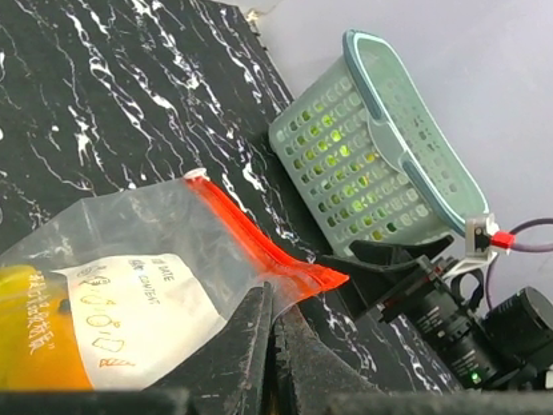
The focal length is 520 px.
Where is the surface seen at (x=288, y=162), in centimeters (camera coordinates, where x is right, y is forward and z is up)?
(1.6, 69.8, 5.9)

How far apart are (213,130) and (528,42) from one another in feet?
1.538

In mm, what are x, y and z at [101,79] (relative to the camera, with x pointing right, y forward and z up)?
(-176, 534, 129)

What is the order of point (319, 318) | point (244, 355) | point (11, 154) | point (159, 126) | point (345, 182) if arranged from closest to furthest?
point (244, 355) → point (11, 154) → point (159, 126) → point (319, 318) → point (345, 182)

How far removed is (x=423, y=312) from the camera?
21.25 inches

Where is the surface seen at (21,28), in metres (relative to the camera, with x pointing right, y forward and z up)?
(-0.234, 0.487, 0.164)

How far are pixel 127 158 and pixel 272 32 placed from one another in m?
0.537

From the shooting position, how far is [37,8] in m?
0.517

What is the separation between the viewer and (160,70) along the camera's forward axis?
2.032ft

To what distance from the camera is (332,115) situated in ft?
2.107

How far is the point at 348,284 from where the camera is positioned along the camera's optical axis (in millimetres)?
546

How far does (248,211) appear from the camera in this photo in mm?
606

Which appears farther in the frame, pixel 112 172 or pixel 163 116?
pixel 163 116

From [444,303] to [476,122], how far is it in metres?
0.371

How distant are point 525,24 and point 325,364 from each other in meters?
0.796

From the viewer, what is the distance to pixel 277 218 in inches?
25.42

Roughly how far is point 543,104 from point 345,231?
1.162ft

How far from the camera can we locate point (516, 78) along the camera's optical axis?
76.2 cm

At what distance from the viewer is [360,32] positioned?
0.660 metres

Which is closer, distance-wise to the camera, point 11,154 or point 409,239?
point 11,154

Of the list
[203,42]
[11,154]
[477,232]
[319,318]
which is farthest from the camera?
[203,42]

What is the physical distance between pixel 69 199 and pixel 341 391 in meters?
0.396

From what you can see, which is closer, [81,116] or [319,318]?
[81,116]
